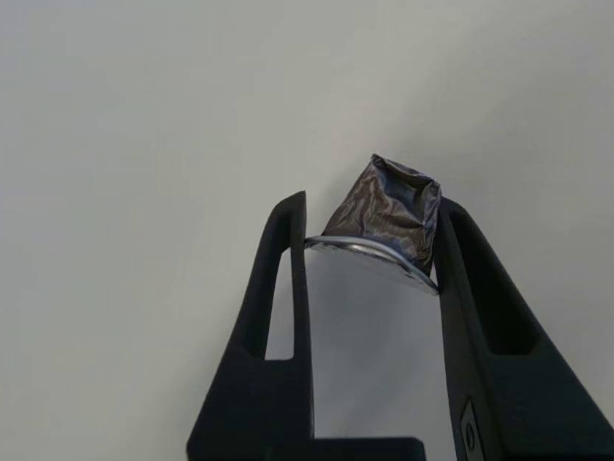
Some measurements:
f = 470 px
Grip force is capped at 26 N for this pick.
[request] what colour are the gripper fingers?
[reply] Black
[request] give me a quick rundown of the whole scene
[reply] Two black gripper fingers reach in from the bottom of the frame with a small, dark, shiny coffee capsule between their tips. The capsule looks a bit crumpled and has a silvery rim. Behind it is a plain pale grey surface with nothing else on it.
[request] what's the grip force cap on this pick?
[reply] The grip force cap is 26 N.
[request] From where this photo was taken, how far away is the point at x=152, y=124? Roughly is fine. Say it as you would aloud.
[reply] one hundred seventy-five millimetres
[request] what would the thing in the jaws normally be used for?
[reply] It looks like a coffee capsule, which is normally used to brew a single cup in a coffee machine.
[request] Is the coffee capsule at x=388, y=207 more in the foreground than the point at x=154, y=194? True or false?
[reply] true
